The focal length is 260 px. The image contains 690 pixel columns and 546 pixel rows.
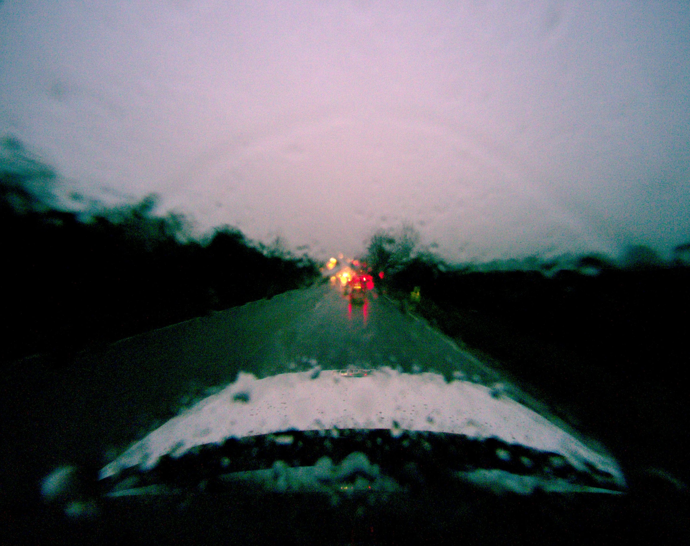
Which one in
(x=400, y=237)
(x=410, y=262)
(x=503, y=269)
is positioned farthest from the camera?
(x=400, y=237)

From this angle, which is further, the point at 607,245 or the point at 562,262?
the point at 562,262

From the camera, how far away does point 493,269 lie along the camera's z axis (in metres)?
13.7

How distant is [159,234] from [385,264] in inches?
1425

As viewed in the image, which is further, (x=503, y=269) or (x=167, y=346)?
(x=503, y=269)

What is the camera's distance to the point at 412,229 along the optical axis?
3331 cm

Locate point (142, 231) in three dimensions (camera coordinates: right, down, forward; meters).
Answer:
(-11.75, -2.25, 14.62)

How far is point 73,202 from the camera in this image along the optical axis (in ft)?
32.8

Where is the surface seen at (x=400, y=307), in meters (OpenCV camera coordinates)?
(2.21, 1.55, 11.30)

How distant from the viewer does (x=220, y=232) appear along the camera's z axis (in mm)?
23825

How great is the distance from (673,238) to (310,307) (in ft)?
35.8

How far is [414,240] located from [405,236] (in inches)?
51.3

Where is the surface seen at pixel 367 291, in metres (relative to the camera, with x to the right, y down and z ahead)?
(1.29, 1.42, 18.64)

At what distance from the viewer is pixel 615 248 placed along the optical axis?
7206 mm

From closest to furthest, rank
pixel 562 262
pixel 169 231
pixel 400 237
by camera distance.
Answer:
pixel 562 262, pixel 169 231, pixel 400 237

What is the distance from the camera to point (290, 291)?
2333cm

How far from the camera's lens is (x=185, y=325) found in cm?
825

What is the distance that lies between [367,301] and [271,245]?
22462 millimetres

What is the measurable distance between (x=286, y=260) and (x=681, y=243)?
43.5 m

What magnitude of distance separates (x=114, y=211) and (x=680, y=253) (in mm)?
24179

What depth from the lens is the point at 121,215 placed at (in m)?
14.0

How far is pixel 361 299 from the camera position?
18715 millimetres

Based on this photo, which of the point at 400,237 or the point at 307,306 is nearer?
the point at 307,306
